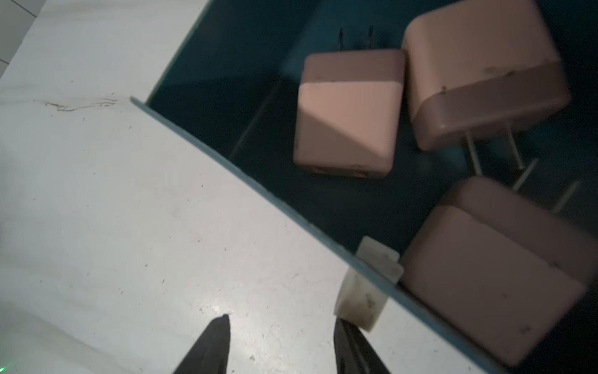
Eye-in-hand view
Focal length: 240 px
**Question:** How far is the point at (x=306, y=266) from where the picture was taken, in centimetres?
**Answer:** 18.9

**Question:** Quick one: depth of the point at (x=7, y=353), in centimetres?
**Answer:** 22.6

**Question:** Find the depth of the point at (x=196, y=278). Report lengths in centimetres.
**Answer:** 20.4

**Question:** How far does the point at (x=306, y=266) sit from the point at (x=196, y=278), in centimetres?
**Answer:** 9.9

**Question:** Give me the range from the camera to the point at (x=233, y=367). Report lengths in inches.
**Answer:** 7.4

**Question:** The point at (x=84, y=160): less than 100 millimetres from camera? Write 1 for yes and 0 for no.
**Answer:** 0

